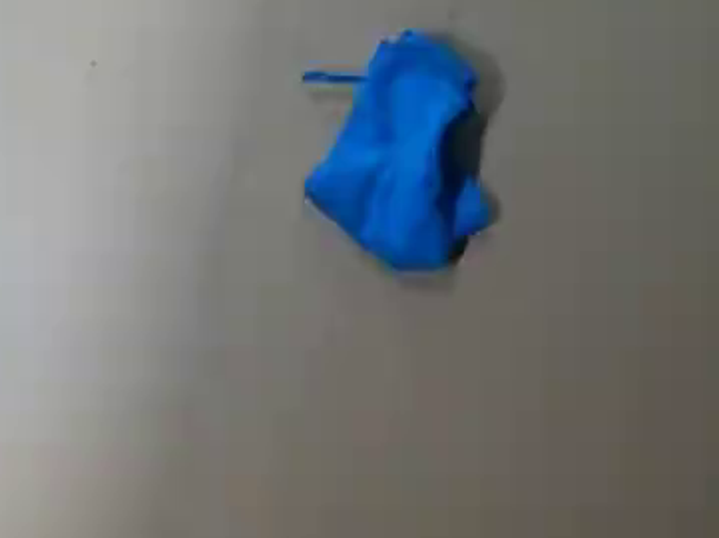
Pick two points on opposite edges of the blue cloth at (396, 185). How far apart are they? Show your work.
Actual size ≈ 16.1 cm
Opposite edges: (381, 45), (405, 269)
Size in the image = sqrt((405 - 381)^2 + (269 - 45)^2) = 225 px
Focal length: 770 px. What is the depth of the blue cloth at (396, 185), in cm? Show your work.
Depth = focal length * actual size / size in the image = 770 * 16.1 / 225 = 55.1 cm
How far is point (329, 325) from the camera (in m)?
0.604
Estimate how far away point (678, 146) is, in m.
0.567
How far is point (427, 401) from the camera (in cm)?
61.3
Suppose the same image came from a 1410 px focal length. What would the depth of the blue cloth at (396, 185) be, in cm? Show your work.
Depth = focal length * actual size / size in the image = 1410 * 16.1 / 225 = 100.9 cm
